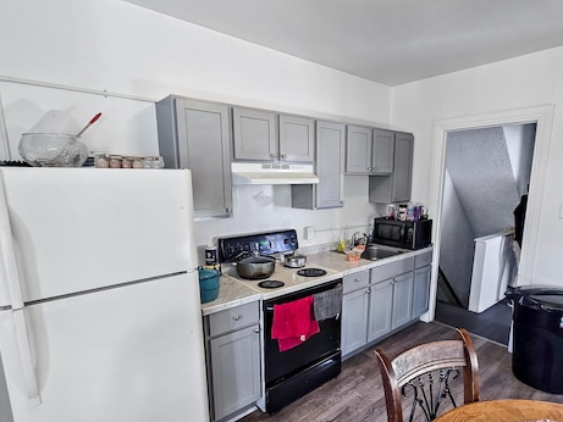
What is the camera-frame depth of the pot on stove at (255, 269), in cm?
229.3
